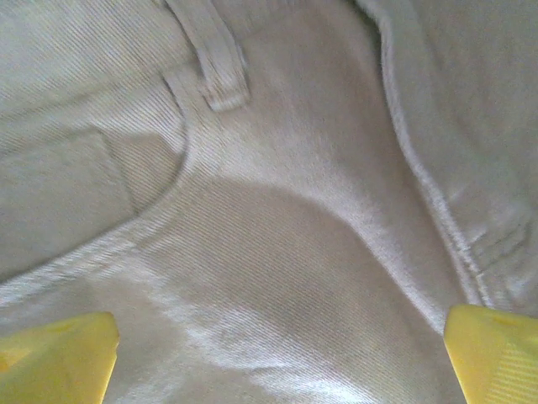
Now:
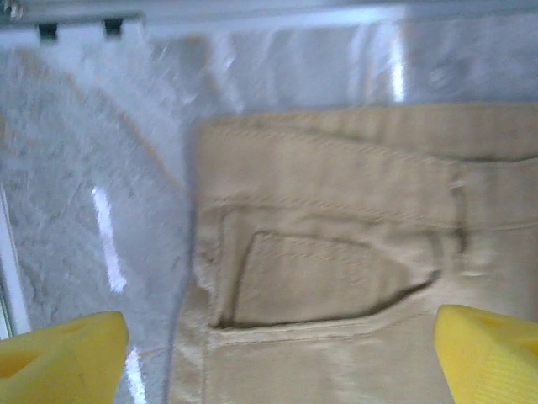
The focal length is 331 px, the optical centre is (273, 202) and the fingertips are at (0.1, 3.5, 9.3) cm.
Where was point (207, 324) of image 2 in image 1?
out of view
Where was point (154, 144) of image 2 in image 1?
out of view
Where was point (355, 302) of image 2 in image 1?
[122, 204]
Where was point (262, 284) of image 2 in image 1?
out of view
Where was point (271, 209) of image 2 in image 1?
out of view
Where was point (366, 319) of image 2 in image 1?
[140, 218]
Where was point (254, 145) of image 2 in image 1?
out of view
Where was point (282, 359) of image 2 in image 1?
[80, 300]
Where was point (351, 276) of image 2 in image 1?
[98, 175]
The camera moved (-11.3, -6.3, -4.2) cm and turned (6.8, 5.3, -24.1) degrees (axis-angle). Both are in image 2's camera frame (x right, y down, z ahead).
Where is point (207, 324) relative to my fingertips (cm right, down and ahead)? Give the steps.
Match in image 1: out of view, so can't triangulate
Estimated depth: about 15.9 cm
Right of the camera = (x - centre x) * depth / focal length = (207 - 273) * 15.9 / 331 = -3.2 cm
Down from the camera = (y - centre y) * depth / focal length = (324 - 202) * 15.9 / 331 = 5.9 cm
From the fingertips = (right, down, depth) - fingertips = (-3.2, 5.9, 15.9) - (0.1, 3.5, 9.3) = (-3.3, 2.4, 6.6) cm
Is that point where the fingertips would close? no
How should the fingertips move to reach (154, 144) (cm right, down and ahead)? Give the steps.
Match in image 1: out of view, so can't triangulate
Estimated depth: about 14.8 cm
Right of the camera = (x - centre x) * depth / focal length = (154 - 273) * 14.8 / 331 = -5.3 cm
Down from the camera = (y - centre y) * depth / focal length = (144 - 202) * 14.8 / 331 = -2.6 cm
From the fingertips = (right, down, depth) - fingertips = (-5.3, -2.6, 14.8) - (0.1, 3.5, 9.3) = (-5.4, -6.1, 5.5) cm
Is that point where the fingertips would close? no
